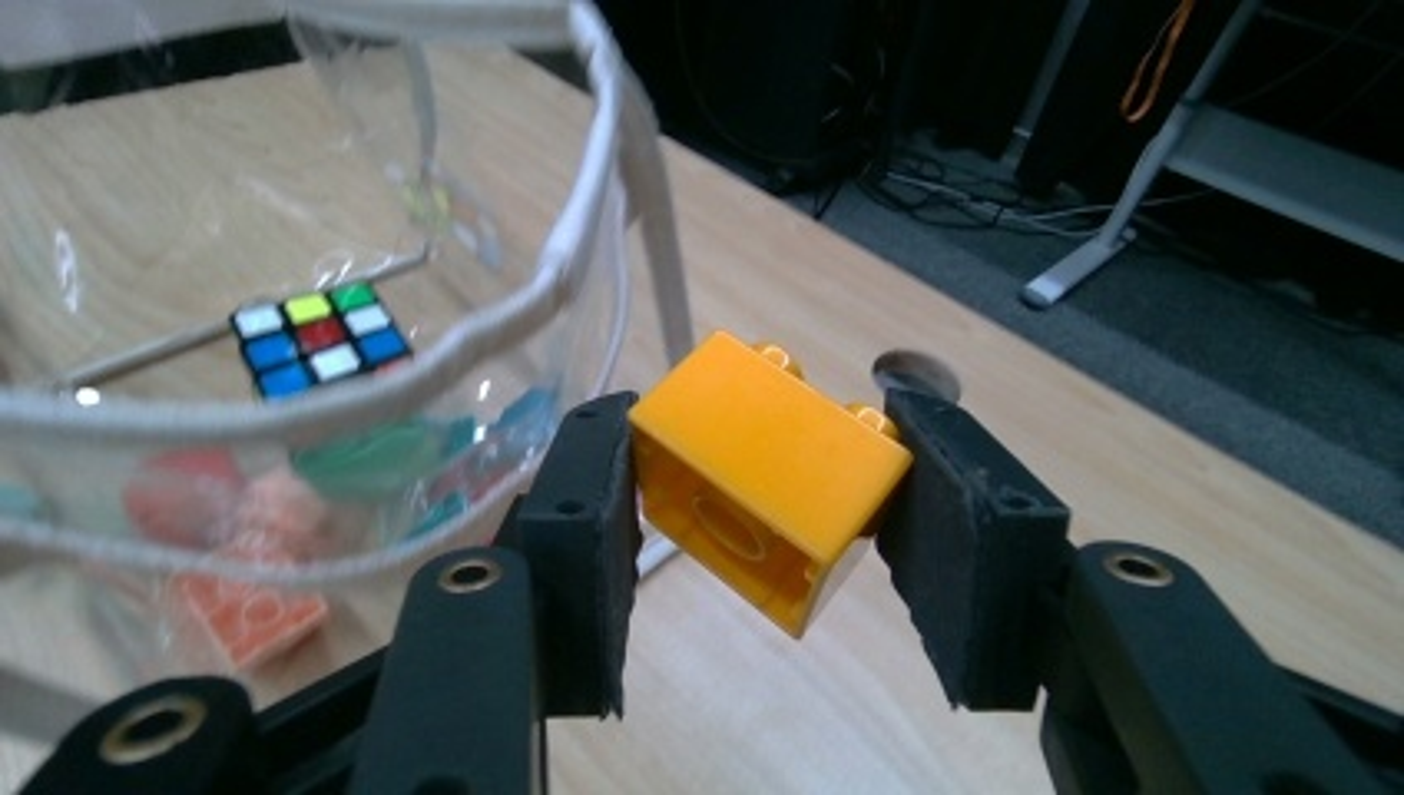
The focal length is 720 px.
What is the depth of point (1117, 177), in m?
1.809
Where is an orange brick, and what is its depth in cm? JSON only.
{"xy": [763, 475], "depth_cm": 8.3}
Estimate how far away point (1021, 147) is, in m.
2.034
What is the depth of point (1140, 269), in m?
1.739
